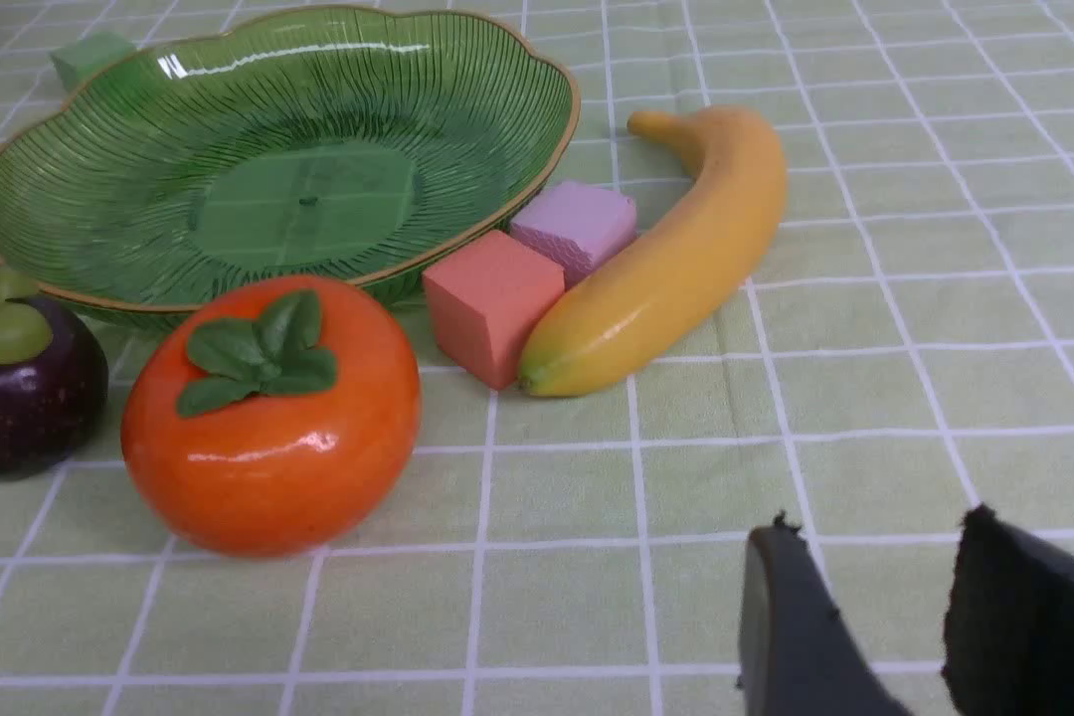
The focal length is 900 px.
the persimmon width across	0.083 m.
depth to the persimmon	0.232 m.
